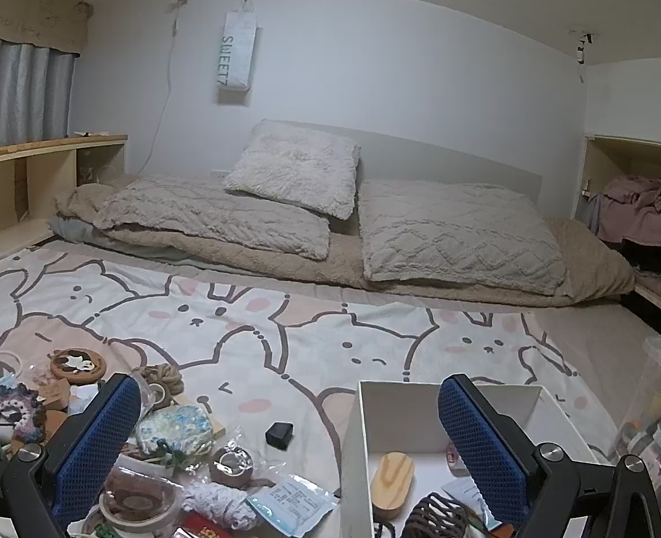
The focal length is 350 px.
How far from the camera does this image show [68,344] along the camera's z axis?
46.9cm

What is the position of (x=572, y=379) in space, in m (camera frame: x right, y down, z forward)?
(0.501, 0.217, 0.568)

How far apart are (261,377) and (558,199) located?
144.3cm

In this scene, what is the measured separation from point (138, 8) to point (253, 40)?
1.891 ft

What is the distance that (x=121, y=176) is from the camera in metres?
1.175

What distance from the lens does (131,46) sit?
3.377ft

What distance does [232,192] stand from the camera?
3.254ft

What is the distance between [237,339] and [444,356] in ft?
1.274

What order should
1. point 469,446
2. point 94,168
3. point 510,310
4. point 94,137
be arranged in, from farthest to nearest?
point 94,168 → point 94,137 → point 510,310 → point 469,446

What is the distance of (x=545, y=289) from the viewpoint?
2.994 ft

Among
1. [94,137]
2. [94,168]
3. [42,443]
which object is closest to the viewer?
[42,443]

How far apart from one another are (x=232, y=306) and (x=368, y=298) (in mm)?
334

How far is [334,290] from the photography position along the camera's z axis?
0.888 metres

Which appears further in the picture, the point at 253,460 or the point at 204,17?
the point at 204,17

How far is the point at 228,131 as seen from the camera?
1.186 meters

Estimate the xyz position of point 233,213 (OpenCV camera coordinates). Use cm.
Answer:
(-26.0, -15.2, 92.0)

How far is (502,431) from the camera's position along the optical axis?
0.077 metres

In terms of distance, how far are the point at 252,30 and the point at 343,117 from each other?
452mm

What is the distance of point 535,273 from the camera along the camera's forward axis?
36.16 inches

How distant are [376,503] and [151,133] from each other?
1382 millimetres

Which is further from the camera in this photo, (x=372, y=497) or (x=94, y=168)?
(x=94, y=168)

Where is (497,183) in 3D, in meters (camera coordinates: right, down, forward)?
(0.671, -0.336, 1.265)

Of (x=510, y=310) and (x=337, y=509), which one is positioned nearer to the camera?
(x=337, y=509)
